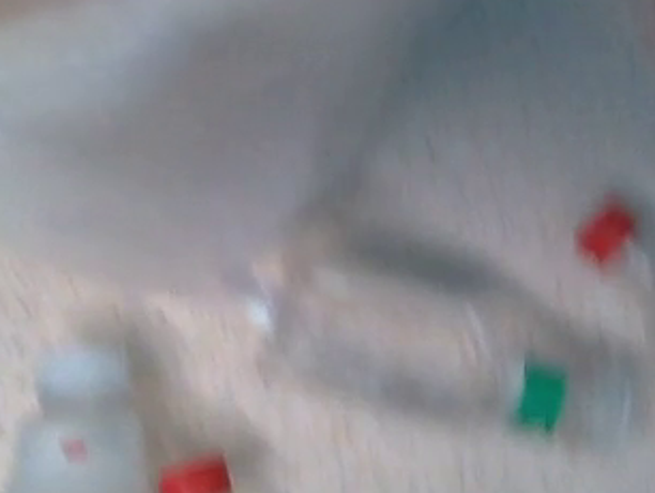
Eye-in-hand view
the point at (101, 485) further than 60 cm from cam
Answer yes or no. -> No.
How far does the camera sit from the point at (628, 99) (centimeters)? -> 44.8
Give me the depth of the point at (227, 318). (Unit: centimeters) -> 41.9
Find the depth of the point at (630, 99). (Unit: centimeters) -> 44.8
What is the true 3D distance from the point at (628, 99) to the point at (474, 35) (centimeters)? -> 9.1
Estimate depth: the point at (474, 35). (Unit: centimeters) -> 45.5
